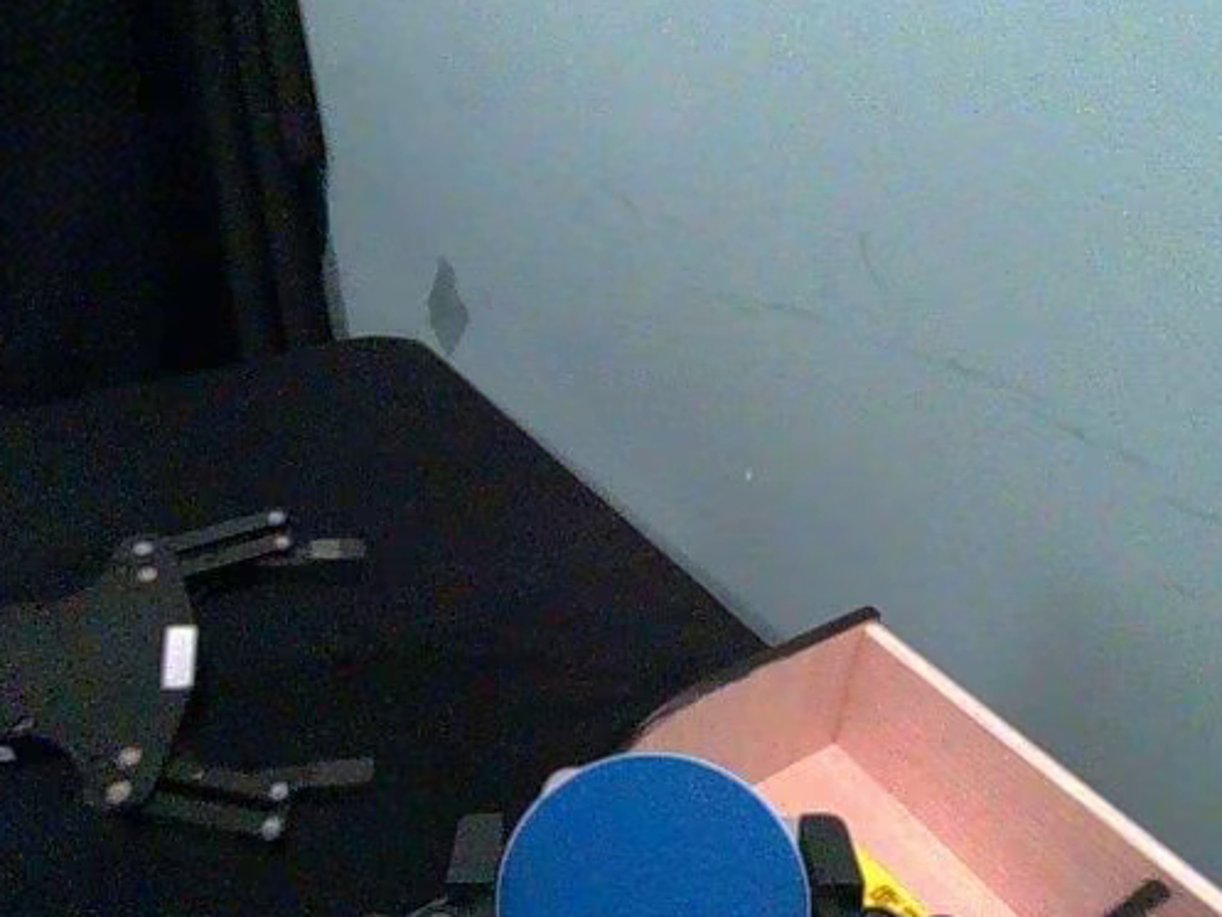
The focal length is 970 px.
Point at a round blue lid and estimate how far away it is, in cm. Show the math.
Position in the image: (652, 888)
Opposite edges: (497, 901), (807, 901)
Size in the image = 807 - 497 = 310 px
Actual size ~ 4.6 cm
Distance from the camera = focal length * actual size / size in the image = 970 * 4.6 / 310 = 14.4 cm
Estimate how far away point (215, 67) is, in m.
0.771
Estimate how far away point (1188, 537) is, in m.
0.303
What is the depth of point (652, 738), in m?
0.272
